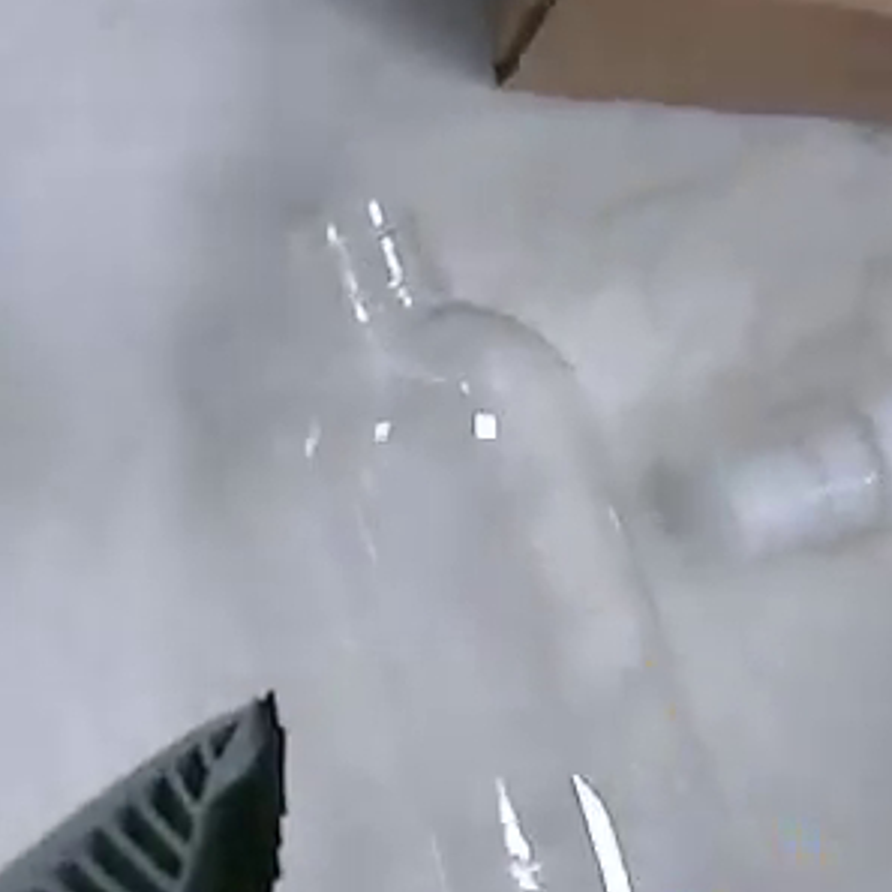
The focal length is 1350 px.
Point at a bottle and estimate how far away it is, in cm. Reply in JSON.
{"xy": [479, 563], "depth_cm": 20.4}
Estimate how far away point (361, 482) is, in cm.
20.2
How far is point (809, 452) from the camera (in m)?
0.207
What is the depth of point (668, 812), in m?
0.209
